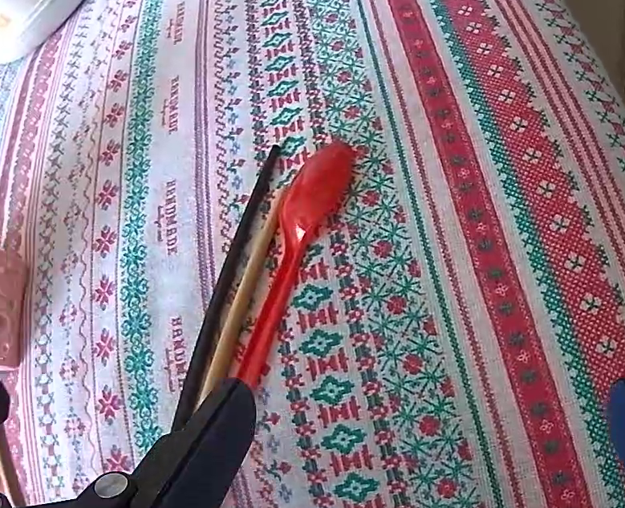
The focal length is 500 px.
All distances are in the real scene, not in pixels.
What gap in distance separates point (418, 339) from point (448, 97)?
0.326 ft

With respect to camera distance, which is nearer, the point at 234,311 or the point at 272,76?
the point at 234,311

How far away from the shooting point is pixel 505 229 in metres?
0.162

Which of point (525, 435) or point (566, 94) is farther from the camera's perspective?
point (566, 94)

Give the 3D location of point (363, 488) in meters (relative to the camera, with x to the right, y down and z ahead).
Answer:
(0.014, 0.081, 0.158)

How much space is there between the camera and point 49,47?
1.213 feet

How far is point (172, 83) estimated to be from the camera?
272mm

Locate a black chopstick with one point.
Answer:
(229,270)

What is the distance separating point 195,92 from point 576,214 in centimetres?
20.4

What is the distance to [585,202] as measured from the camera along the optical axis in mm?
149

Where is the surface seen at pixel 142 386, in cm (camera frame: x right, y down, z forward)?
(-8.0, 5.9, 21.3)

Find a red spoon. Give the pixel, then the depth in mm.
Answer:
(302, 238), 193 mm

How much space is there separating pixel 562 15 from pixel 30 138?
1.184 ft

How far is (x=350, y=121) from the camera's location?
209 mm

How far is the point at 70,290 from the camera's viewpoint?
255 millimetres

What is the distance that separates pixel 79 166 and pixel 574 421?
0.298 meters

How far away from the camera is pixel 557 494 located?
127 mm

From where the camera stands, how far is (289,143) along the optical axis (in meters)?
0.220

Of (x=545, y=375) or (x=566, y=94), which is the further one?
(x=566, y=94)
